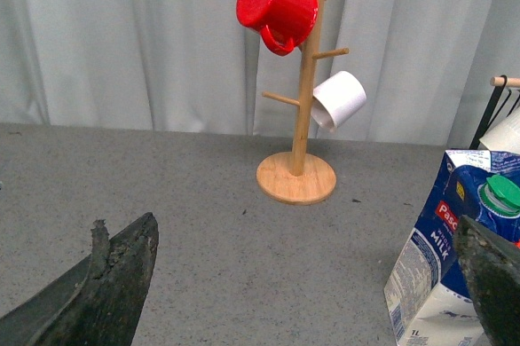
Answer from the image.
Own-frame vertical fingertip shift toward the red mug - up
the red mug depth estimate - 0.375 m
